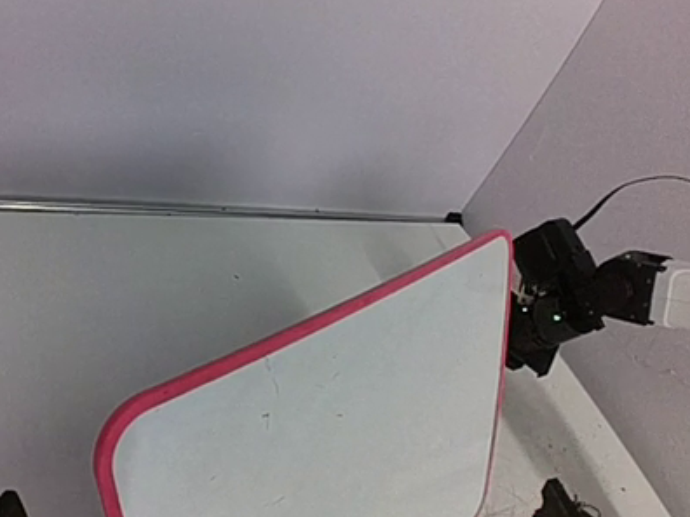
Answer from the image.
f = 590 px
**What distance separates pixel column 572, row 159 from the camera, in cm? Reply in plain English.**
The distance from the camera to pixel column 572, row 159 is 87 centimetres.

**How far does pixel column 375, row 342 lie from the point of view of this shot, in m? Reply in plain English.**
Pixel column 375, row 342 sits 0.31 metres from the camera.

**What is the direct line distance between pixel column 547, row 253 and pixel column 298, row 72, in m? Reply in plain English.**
Pixel column 547, row 253 and pixel column 298, row 72 are 0.34 metres apart.

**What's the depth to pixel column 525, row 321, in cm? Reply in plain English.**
The depth of pixel column 525, row 321 is 61 centimetres.

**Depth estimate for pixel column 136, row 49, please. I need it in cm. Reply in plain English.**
The distance between the lens and pixel column 136, row 49 is 54 centimetres.

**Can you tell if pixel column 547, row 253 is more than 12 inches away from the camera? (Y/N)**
Y

